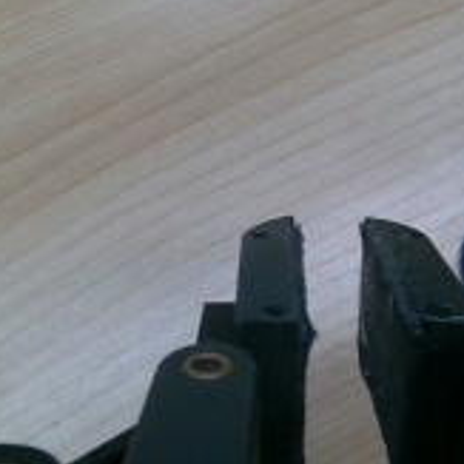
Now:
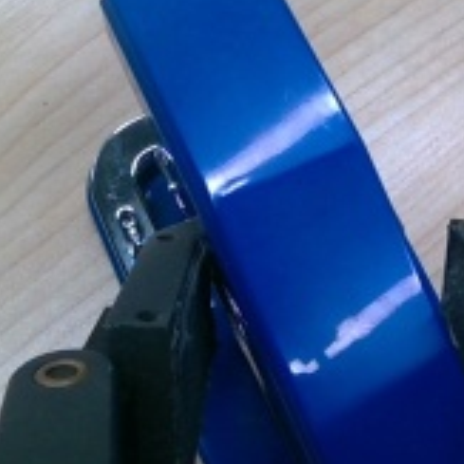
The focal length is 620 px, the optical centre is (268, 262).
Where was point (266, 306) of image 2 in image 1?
moved
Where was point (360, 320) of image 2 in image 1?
out of view
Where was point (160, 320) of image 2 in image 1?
on the gripper
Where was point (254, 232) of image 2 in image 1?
out of view
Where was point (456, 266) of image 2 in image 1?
on the gripper
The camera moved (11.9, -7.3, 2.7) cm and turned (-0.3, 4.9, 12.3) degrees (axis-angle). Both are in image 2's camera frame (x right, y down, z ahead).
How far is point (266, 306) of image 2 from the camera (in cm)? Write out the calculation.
Same point in image 1: it moved, so can't triangulate
Depth ~ 8.4 cm
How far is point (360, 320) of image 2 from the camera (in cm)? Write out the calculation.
Same point in image 1: out of view, so can't triangulate
Depth ~ 8.4 cm
